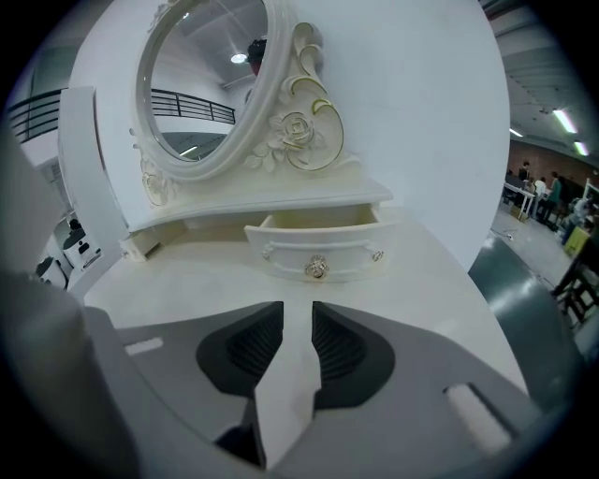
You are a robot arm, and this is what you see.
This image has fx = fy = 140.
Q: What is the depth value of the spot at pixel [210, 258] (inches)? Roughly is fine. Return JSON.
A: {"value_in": 10}
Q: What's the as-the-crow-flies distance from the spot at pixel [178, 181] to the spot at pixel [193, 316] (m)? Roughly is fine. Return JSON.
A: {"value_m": 0.38}
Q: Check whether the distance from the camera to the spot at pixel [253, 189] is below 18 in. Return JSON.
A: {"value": true}
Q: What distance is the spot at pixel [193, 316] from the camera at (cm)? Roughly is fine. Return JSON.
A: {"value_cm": 15}
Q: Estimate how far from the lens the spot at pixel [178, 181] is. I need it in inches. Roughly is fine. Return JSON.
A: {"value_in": 13}
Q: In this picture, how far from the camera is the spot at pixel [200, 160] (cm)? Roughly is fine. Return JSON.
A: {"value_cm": 28}
